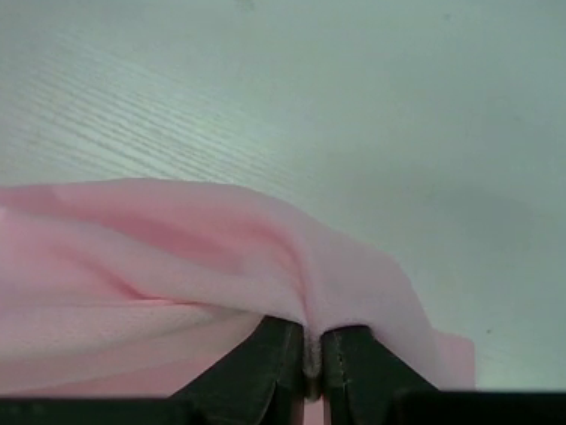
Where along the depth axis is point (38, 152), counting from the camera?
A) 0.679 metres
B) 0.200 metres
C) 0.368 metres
C
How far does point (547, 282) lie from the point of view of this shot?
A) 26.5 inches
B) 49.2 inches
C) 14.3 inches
C
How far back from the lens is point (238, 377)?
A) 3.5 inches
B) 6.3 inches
A
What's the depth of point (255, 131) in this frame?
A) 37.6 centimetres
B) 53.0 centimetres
A
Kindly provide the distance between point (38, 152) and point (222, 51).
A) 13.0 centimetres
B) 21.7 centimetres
A
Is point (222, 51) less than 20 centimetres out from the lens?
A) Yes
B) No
B
